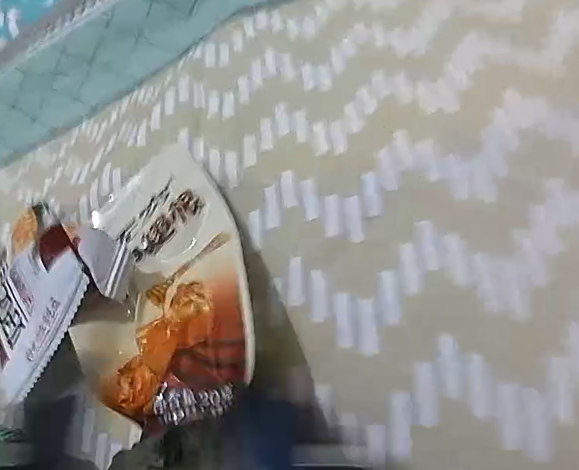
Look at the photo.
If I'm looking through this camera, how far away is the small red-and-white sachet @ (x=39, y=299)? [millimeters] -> 151 millimeters
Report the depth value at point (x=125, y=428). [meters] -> 0.140 meters
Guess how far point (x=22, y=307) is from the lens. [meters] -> 0.156 meters
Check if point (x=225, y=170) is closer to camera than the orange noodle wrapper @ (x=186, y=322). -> no
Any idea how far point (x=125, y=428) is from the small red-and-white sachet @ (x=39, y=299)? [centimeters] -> 5.6 centimeters
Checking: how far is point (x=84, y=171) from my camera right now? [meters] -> 0.224 meters
